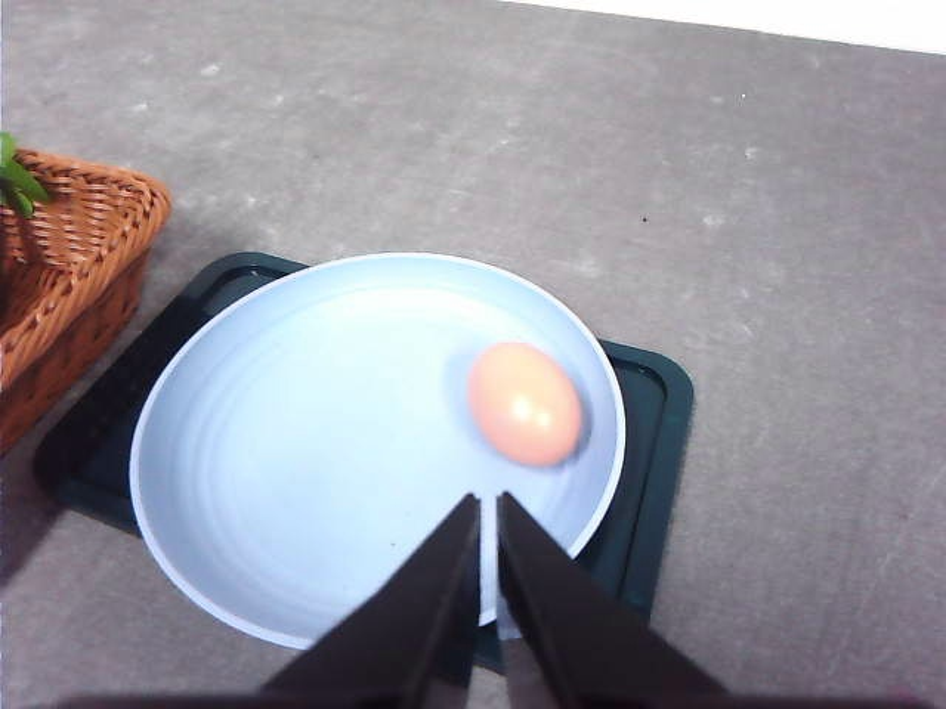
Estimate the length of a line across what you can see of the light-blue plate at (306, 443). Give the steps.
Real size ≈ 19.4 cm
Opposite edges: (131, 479), (623, 412)
Apparent size = √((623 − 131)² + (479 − 412)²) = 497 px
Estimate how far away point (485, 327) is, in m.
0.332
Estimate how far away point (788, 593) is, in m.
0.257
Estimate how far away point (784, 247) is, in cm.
38.8
